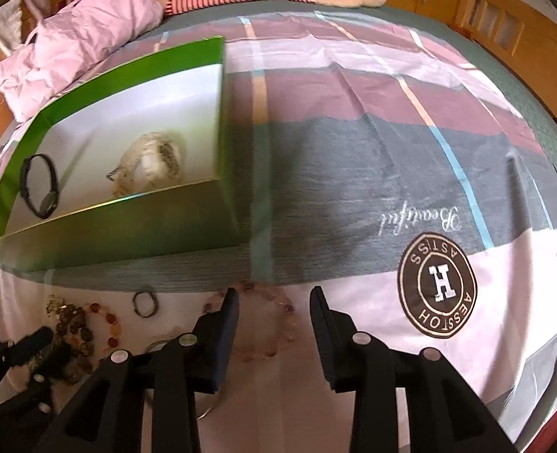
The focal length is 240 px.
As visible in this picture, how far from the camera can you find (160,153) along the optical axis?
15.6cm

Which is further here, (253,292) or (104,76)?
(104,76)

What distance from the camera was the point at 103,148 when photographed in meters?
0.217

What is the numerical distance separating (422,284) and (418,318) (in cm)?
2.5

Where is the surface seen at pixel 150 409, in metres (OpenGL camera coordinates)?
(-0.086, -0.122, -0.109)

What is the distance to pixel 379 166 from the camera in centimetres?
19.4

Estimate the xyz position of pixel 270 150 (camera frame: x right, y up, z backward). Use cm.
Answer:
(-0.7, 6.6, -20.2)

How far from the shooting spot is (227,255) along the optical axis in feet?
0.524

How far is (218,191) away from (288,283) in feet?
0.251

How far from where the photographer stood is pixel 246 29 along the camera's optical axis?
0.380 m

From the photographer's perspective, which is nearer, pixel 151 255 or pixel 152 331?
pixel 152 331

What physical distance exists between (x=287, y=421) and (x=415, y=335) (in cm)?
10.1

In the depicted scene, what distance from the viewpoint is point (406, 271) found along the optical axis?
153 millimetres

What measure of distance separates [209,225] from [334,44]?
0.402 meters

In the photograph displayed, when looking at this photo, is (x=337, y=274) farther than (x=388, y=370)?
Yes

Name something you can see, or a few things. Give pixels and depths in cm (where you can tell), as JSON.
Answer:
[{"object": "crumpled pink cloth", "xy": [68, 45]}, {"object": "small dark ring", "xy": [145, 301]}, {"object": "pink bead bracelet", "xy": [267, 323]}, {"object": "black watch", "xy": [40, 191]}, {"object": "white bead bracelet", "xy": [150, 162]}, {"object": "green box", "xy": [123, 229], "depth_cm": 11.8}]

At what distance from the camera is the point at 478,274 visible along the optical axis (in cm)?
14.8

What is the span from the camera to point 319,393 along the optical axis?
0.389 feet
